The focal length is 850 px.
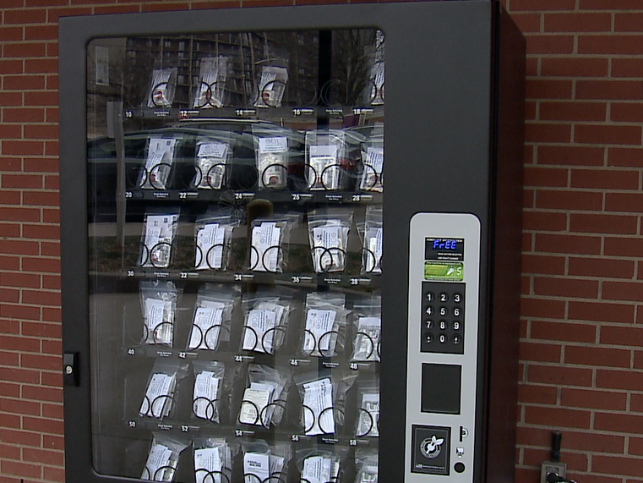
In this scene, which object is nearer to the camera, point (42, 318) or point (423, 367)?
point (423, 367)

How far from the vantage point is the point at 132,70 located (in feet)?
8.70

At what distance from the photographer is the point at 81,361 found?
2.60 m

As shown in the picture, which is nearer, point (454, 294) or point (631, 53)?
point (454, 294)

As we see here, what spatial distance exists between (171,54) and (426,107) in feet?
2.79

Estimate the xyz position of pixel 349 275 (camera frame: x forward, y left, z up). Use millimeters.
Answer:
(2613, -84, -104)

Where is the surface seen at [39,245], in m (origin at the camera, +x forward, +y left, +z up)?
(3.75, 1.27, -0.02)

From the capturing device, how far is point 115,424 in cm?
274

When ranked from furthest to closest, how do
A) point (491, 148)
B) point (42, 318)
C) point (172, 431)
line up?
point (42, 318), point (172, 431), point (491, 148)

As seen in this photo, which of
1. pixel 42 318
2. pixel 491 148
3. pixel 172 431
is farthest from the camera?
pixel 42 318

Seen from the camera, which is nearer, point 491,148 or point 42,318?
point 491,148

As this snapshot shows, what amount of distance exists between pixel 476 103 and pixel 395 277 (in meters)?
0.52

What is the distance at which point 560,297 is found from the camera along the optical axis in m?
3.10

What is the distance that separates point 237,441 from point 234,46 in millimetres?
1281

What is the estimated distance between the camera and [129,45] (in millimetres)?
2610

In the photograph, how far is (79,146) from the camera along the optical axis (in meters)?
2.55

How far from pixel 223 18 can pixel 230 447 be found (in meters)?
1.36

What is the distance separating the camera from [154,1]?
362 cm

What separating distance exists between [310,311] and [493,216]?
670 millimetres

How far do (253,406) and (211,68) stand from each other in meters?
1.09

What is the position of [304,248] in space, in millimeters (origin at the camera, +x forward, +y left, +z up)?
(2698, 54, -22)

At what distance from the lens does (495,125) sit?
7.80ft

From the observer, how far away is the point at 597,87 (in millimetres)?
3039
